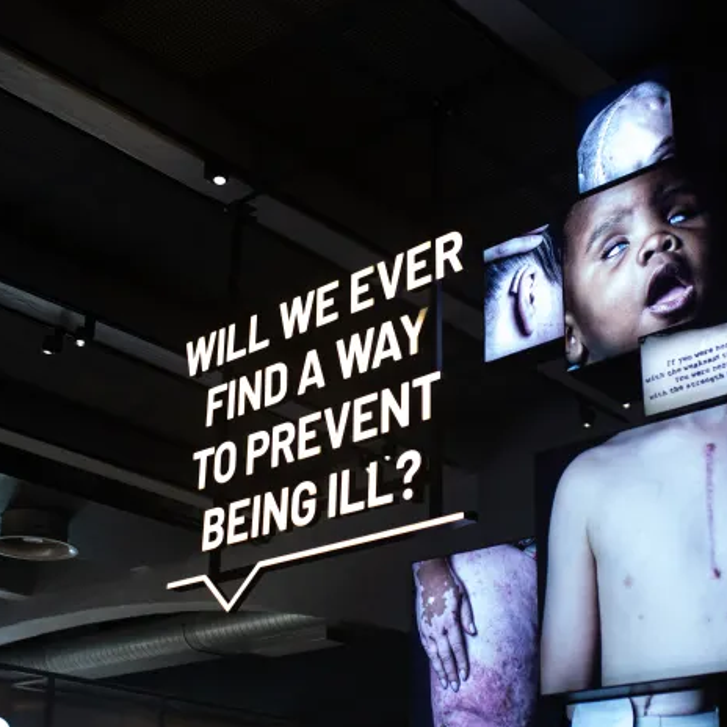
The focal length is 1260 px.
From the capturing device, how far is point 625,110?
590 centimetres

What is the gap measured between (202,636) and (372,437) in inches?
308

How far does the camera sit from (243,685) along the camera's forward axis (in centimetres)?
1369

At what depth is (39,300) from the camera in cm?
790

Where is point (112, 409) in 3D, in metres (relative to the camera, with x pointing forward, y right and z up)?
(9.83, -1.95, -0.36)

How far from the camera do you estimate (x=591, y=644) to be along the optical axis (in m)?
5.38

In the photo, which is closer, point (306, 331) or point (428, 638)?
point (306, 331)

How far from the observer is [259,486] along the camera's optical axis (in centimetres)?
577

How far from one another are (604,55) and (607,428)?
4.02 m

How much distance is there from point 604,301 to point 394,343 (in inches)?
40.2

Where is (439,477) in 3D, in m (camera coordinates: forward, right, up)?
(5.29, 0.32, -0.48)

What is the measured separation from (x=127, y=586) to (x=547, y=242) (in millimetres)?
7457

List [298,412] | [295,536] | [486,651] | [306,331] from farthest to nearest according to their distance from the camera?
[295,536], [298,412], [486,651], [306,331]

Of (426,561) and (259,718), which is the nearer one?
(426,561)

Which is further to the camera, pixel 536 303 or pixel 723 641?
pixel 536 303

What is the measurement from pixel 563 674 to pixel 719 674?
2.63 ft

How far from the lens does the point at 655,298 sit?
561cm

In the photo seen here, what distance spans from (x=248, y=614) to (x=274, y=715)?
116cm

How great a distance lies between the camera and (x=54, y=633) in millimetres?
15027

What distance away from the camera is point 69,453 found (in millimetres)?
9757

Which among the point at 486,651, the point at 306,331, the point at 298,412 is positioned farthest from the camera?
the point at 298,412

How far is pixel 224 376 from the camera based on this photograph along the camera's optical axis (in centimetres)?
624

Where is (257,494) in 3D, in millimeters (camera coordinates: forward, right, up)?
(5746, -482, -596)
